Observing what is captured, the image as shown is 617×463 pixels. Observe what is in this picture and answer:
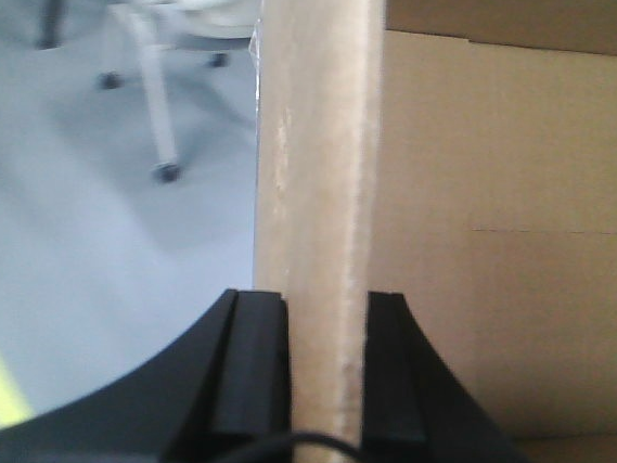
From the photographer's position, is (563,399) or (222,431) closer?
(222,431)

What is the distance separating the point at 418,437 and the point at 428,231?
26.8cm

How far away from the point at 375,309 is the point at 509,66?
0.30m

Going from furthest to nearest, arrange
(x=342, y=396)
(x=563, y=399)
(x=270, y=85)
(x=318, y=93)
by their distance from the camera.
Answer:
(x=563, y=399), (x=270, y=85), (x=318, y=93), (x=342, y=396)

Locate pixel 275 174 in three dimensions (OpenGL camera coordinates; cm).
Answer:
(-1.0, 1.8, -16.8)

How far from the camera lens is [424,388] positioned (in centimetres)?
8.3

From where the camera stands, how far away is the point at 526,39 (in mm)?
354

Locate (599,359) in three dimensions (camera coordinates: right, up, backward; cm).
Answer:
(18.0, -7.9, -34.0)

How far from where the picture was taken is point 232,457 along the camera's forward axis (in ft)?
0.23

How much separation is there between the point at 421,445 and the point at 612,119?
1.172 ft

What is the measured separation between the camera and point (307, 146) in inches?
4.20

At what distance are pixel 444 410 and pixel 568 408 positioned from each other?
295 mm

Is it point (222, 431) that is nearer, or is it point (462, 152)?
point (222, 431)

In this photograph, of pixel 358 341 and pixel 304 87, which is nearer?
pixel 358 341

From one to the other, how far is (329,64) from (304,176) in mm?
25

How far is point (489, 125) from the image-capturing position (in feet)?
1.09

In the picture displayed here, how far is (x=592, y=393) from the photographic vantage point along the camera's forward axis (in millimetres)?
337

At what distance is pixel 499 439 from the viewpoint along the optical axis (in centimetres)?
7.2

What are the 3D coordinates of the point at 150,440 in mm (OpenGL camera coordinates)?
(-18, -23, -61)

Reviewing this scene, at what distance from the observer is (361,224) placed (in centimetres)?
7.9

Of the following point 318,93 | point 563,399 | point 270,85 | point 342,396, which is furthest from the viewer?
point 563,399

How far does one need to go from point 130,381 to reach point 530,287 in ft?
1.00

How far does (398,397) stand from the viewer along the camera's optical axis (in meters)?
0.08
